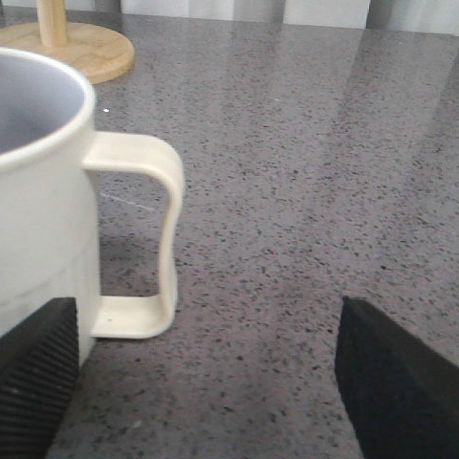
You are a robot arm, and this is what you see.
Question: To aim at the wooden mug tree, where should the TCP go, across and up or down?
Answer: Move the gripper 98 millimeters left and 62 millimeters up.

